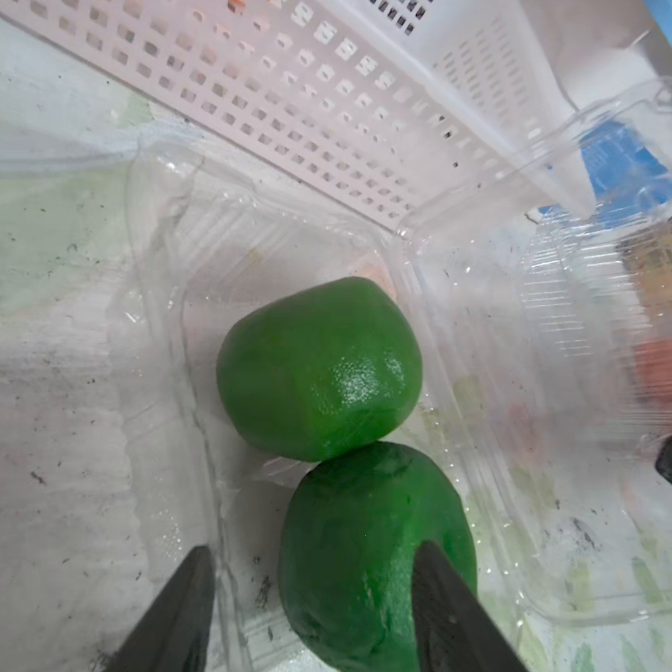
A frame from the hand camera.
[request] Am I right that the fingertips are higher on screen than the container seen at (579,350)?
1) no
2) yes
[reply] 1
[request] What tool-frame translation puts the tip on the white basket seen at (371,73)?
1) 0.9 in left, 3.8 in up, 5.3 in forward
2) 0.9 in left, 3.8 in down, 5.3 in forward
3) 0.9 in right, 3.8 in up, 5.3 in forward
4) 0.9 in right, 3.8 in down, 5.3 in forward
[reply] 3
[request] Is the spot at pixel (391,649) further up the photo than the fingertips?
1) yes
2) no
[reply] 2
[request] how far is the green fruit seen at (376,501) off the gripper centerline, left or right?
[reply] 0.7 in right.
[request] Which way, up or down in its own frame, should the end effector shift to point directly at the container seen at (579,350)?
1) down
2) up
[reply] 1
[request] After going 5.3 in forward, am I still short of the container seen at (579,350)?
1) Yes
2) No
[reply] 1
